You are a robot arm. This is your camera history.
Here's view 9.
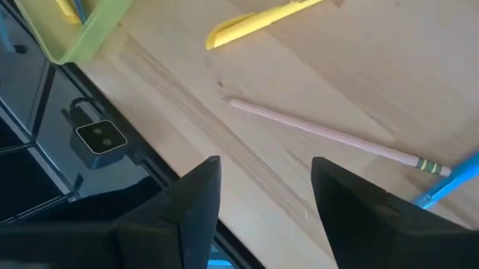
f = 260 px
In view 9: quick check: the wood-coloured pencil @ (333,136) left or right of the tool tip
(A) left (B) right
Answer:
B
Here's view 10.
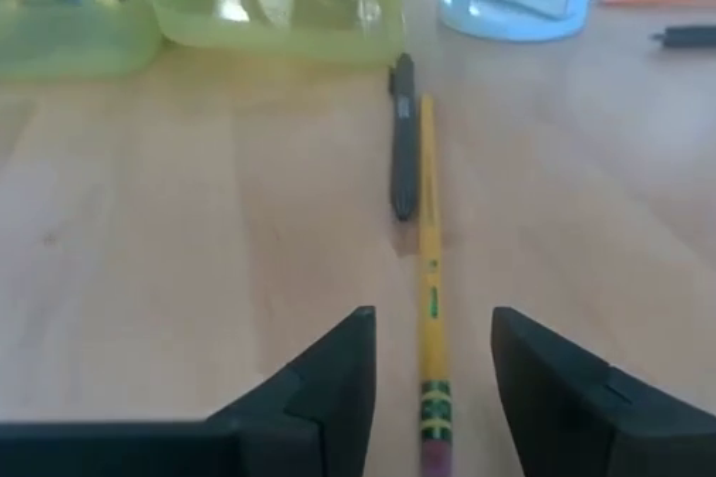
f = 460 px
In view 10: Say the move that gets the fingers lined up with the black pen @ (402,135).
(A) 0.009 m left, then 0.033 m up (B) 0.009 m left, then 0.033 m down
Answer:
A
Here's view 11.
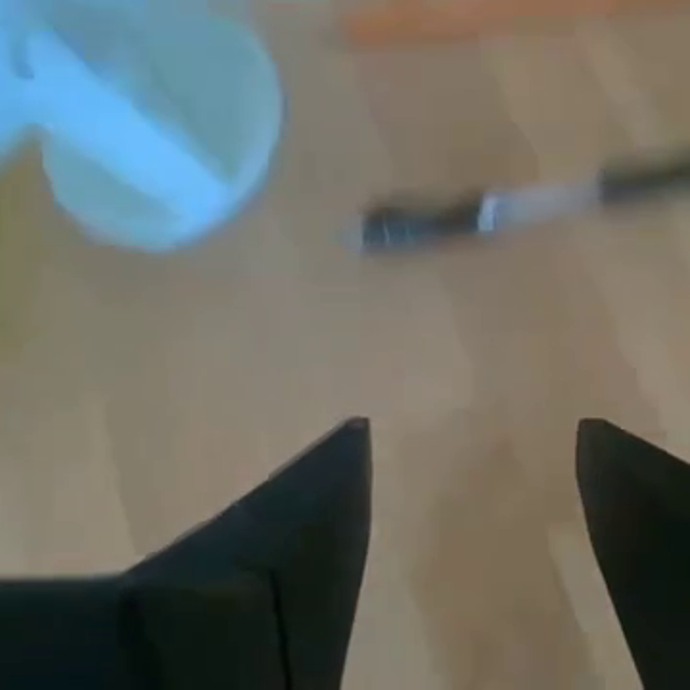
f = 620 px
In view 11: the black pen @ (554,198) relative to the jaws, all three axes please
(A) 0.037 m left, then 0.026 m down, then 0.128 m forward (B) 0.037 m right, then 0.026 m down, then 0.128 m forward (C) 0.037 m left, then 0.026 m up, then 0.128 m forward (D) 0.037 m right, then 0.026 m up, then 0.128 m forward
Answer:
D
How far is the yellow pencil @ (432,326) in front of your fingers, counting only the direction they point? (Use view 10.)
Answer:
0.019 m
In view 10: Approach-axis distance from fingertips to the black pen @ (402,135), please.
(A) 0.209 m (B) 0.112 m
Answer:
B
